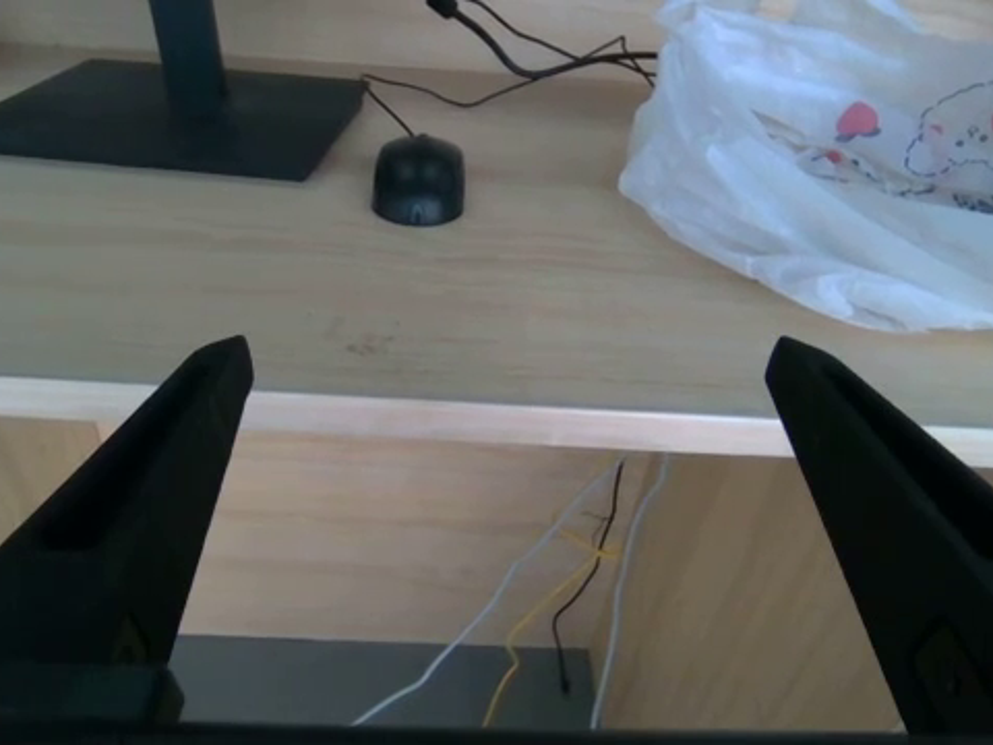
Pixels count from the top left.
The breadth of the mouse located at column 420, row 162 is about 46 mm.
